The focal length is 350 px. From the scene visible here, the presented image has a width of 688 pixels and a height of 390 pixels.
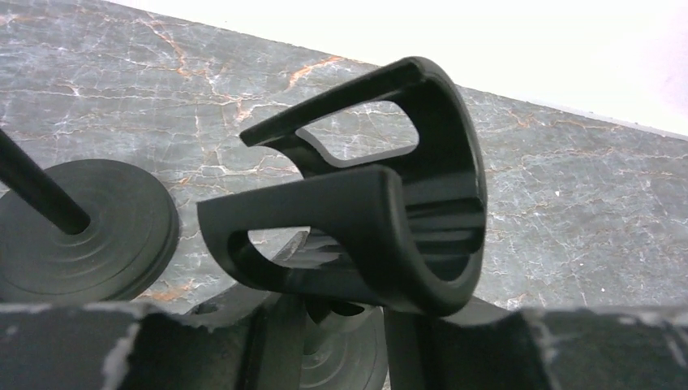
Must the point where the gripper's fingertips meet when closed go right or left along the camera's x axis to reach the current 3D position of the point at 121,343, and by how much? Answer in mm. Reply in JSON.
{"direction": "left", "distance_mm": 19}

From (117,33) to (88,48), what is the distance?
0.099 ft

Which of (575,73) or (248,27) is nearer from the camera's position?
(248,27)

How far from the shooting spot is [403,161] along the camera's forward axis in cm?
9.8

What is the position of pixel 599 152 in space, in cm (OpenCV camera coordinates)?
(28.0, -4.9, 39.0)

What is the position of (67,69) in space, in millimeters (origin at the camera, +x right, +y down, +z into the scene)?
(-245, -110, 302)

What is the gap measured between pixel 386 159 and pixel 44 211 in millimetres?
202

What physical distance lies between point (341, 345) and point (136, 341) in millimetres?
207

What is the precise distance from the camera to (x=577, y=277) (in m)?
0.303

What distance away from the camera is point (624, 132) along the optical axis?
0.418 m

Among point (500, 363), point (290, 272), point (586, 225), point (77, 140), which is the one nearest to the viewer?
point (500, 363)

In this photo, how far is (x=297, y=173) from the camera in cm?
29.6

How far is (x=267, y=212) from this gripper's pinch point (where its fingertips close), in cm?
8.2

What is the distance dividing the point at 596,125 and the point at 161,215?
46.9cm

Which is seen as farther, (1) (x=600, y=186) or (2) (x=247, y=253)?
(1) (x=600, y=186)

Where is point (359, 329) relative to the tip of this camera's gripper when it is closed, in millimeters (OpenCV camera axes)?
(9, 69, 80)

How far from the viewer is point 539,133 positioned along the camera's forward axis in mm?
385

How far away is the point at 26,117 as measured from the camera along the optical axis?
0.893ft

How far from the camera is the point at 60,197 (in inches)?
7.58

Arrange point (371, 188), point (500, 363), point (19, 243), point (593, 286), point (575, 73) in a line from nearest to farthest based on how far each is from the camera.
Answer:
point (500, 363), point (371, 188), point (19, 243), point (593, 286), point (575, 73)

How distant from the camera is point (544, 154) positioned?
14.57 inches

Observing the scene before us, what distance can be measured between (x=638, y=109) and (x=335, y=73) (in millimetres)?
392

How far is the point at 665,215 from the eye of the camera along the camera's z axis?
363mm

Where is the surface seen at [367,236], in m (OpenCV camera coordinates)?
(0.003, 0.006, 0.057)

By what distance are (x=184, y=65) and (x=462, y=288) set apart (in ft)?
1.138

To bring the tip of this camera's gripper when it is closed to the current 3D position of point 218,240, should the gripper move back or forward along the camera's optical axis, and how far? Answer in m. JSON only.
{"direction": "back", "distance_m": 0.069}

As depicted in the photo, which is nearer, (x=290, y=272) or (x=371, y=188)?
(x=371, y=188)
